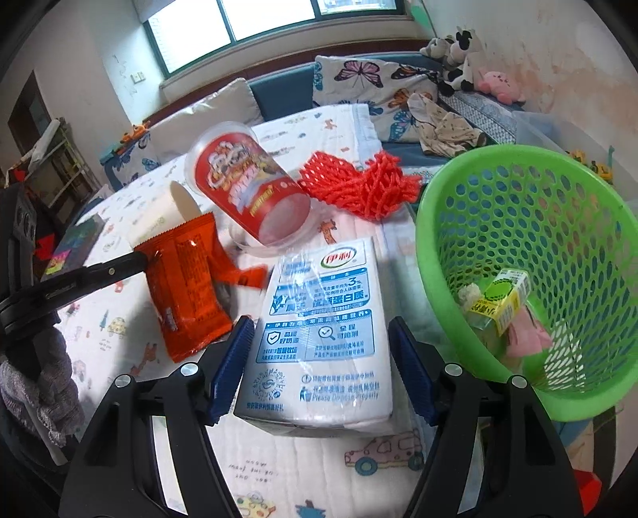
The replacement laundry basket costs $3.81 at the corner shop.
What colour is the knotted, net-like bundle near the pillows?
The net-like bundle is red.
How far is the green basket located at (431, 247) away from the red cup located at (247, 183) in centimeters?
14.6
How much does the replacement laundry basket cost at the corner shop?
$3.81
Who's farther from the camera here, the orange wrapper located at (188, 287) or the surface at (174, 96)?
surface at (174, 96)
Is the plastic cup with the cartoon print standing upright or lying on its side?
The cup is lying on its side.
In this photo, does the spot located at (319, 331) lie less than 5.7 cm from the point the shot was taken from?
no
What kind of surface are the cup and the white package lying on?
A white patterned bedsheet
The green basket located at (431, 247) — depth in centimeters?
15.6
